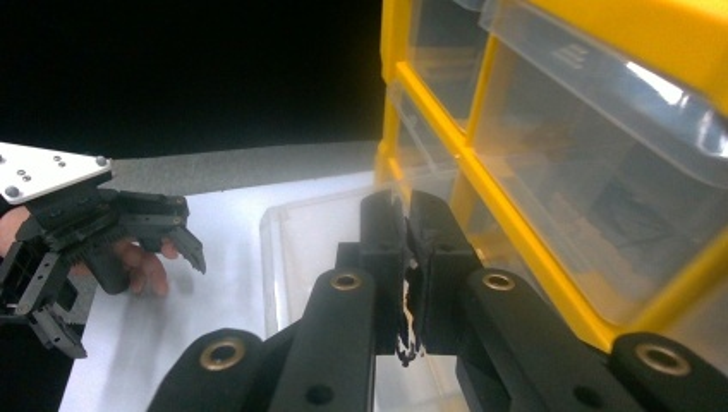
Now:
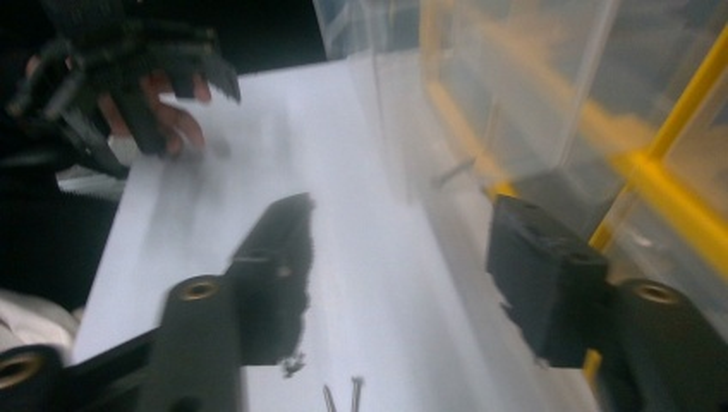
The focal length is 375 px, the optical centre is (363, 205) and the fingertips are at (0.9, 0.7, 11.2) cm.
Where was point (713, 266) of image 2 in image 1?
out of view
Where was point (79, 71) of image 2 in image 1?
[53, 252]
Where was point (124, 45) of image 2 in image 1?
[98, 224]
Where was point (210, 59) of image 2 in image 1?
[178, 231]
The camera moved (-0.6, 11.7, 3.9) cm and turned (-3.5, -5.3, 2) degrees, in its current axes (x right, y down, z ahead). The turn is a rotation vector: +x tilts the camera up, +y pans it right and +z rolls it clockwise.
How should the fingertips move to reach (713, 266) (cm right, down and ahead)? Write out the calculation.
Same point in image 1: out of view, so can't triangulate
Estimated depth ≈ 13.0 cm
Right of the camera ≈ 12.3 cm
Down from the camera ≈ 2.2 cm
Offset = (right, down, depth) − fingertips = (12.3, 2.2, 13.0) − (0.9, 0.7, 11.2) = (11.4, 1.5, 1.8) cm
Would closing now pinch that exact spot? no
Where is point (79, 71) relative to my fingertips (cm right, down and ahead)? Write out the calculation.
Same point in image 1: (53, 252)
Lens distortion: small
Without the rotation = (53, 252) rotated by (3.5, 5.3, -2) degrees = (110, 236)
Shift in y = 236 − 71 = 165 px
Pixels from centre = 236 − 205 = 31 px
Depth = (focal length × move down − pixels from centre × move ahead) / shift = (375 × 11.7 − 31 × 3.9) / 165 = (4387.5 − 120.9) / 165 = 4266.6 / 165 = 25.9 cm
Right of the camera ≈ -19.8 cm
Down from the camera ≈ -9.4 cm
Offset = (right, down, depth) − fingertips = (-19.8, -9.4, 25.9) − (0.9, 0.7, 11.2) = (-20.7, -10.1, 14.7) cm
Would closing now pinch that exact spot? no
